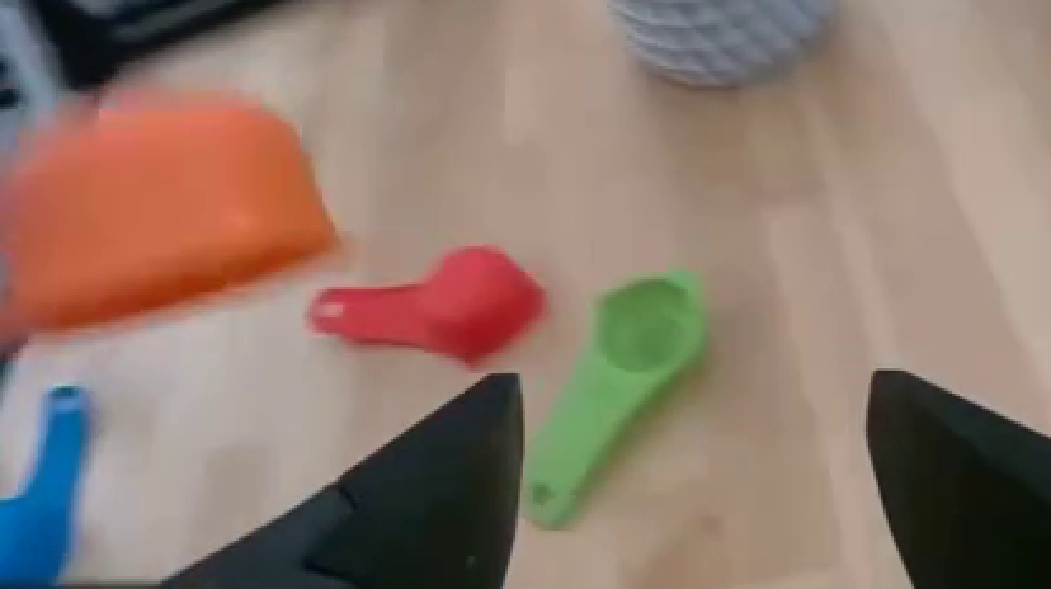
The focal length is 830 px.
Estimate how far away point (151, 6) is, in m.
0.731
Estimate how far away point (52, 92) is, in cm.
68.4
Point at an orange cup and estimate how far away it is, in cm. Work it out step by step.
Position in the image: (158, 206)
Edge pixels: (31, 136), (86, 329)
Apparent size = √((86 − 31)² + (329 − 136)²) = 201 px
True size ≈ 4.6 cm
Distance = focal length × true size / apparent size = 830 × 4.6 / 201 = 19.0 cm
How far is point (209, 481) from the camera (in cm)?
44.9
